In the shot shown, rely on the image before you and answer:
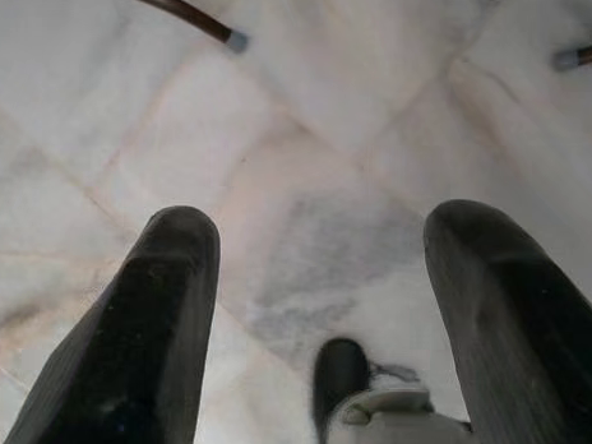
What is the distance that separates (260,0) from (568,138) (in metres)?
0.423

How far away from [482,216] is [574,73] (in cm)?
66.8

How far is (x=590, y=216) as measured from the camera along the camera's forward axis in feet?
2.067

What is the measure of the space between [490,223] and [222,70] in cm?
62.4

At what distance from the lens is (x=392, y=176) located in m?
0.645

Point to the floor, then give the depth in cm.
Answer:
(300, 92), 66.1 cm

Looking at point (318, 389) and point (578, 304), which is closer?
point (578, 304)

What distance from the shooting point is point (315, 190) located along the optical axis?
64.8cm

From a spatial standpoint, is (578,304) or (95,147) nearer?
(578,304)

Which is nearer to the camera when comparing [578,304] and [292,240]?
[578,304]

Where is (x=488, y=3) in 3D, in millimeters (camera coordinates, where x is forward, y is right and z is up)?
(666, 246, 280)

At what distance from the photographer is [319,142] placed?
65.3 cm

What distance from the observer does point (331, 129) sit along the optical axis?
2.147 ft

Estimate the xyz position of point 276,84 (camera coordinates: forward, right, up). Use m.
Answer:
(0.663, -0.025, 0.174)

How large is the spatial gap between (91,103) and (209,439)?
44.4 cm

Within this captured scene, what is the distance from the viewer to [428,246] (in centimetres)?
10.7

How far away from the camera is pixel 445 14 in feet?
2.178

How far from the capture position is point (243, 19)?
674 mm
